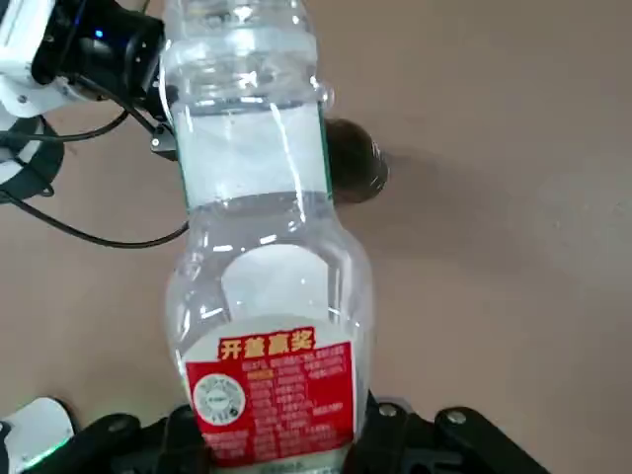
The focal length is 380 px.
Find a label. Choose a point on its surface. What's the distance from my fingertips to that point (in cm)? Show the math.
Where the fingertips would meet: pixel (296, 372), depth ≈ 15.6 cm
Label: pixel (273, 400), depth ≈ 9.0 cm
Forward = object depth - fingertip depth = 9.0 - 15.6 = -6.6 cm
Right of the fingertips ≈ -0.2 cm
Down from the fingertips ≈ -1.6 cm
Straight-line distance = √(forward² + right² + down²) = √((-6.6)² + (-0.2)² + (-1.6)²) = 6.8 cm
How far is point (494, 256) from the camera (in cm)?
52.6
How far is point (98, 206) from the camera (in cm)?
74.2
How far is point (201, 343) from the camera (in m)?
0.09
